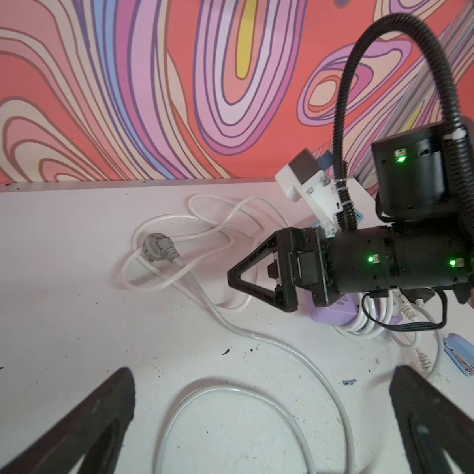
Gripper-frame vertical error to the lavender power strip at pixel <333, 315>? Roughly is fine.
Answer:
Down 16 centimetres.
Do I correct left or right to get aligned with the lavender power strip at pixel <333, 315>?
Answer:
Right.
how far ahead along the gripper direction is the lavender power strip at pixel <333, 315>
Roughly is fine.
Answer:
20 centimetres.
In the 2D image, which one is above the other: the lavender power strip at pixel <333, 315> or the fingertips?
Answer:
The lavender power strip at pixel <333, 315>.
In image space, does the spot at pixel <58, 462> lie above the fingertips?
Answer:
No.
